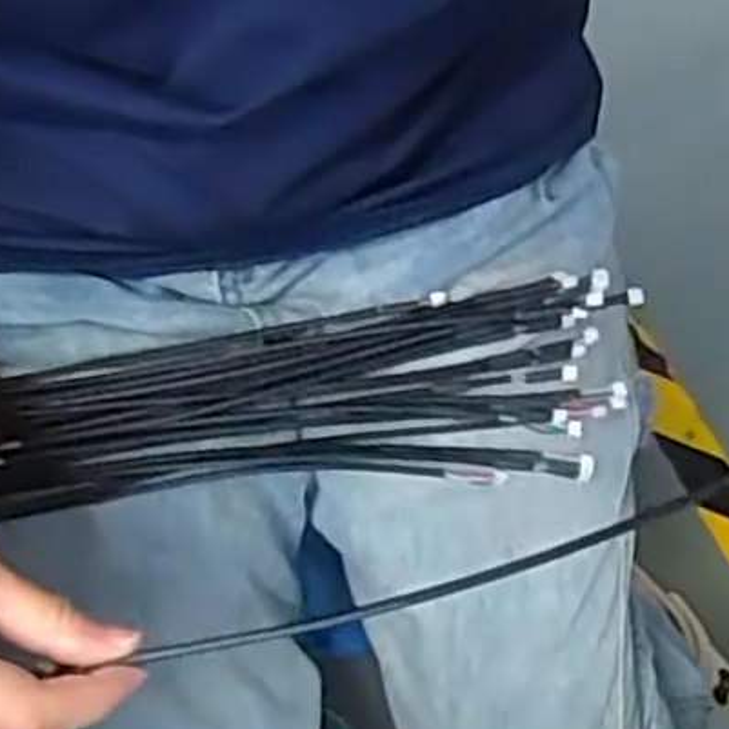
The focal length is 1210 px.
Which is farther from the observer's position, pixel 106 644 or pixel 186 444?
pixel 186 444

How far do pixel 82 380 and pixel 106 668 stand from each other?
164 millimetres

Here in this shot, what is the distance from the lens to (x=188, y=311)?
1.604 feet

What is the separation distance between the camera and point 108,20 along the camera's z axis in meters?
0.379

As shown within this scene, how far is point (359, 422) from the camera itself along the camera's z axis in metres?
0.504

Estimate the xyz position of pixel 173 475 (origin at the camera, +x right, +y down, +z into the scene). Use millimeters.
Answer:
(-78, 46, 490)

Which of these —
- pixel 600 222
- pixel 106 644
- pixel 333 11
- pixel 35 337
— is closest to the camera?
pixel 106 644

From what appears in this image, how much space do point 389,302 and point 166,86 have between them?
0.141 metres

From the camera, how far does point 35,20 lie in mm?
367

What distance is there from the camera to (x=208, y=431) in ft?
1.613

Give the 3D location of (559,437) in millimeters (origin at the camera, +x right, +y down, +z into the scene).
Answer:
(82, 31, 514)

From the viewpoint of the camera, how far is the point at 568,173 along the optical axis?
0.508m

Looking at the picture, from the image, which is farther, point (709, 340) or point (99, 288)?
point (709, 340)

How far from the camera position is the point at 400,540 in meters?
0.521

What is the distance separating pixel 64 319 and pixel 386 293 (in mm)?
130

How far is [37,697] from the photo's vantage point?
313 millimetres

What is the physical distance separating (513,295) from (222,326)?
12.0cm

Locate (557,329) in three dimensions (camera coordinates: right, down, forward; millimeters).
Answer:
(79, -14, 501)

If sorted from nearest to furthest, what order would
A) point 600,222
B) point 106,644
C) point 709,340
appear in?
point 106,644 < point 600,222 < point 709,340

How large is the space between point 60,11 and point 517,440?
0.841 ft

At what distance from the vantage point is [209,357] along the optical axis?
1.601 feet

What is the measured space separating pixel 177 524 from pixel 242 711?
0.083 metres

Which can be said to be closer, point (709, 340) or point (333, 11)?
point (333, 11)
